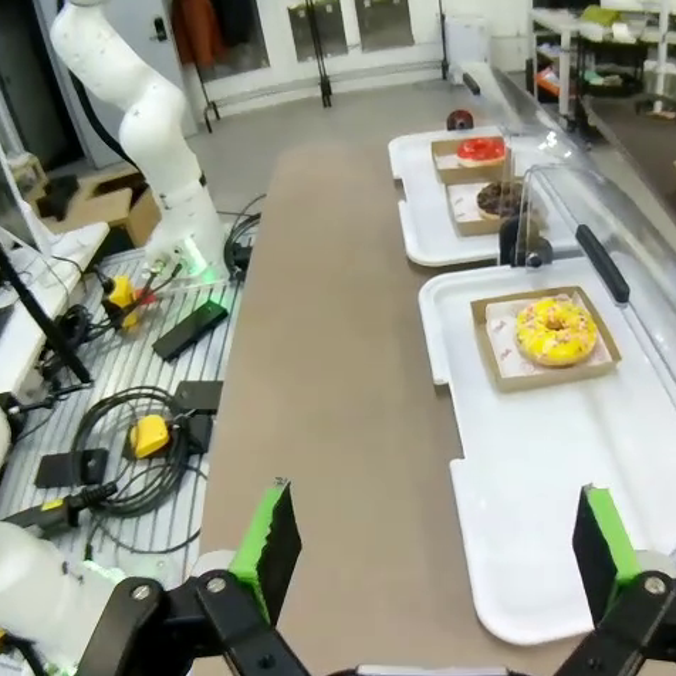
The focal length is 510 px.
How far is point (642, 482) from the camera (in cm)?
44.8
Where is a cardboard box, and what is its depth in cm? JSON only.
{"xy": [587, 369], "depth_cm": 53.6}
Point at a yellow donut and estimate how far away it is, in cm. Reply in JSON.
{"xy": [555, 330], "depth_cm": 58.6}
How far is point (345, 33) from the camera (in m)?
3.780
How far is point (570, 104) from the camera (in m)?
2.975
